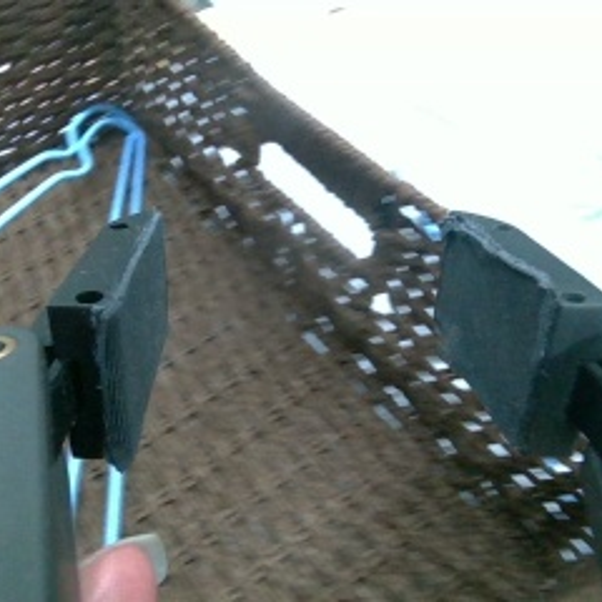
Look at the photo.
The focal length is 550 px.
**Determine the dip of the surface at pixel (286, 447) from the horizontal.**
approximately 1 deg

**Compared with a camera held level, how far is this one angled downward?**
approximately 53 deg

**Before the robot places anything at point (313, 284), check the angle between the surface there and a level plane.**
approximately 84 deg

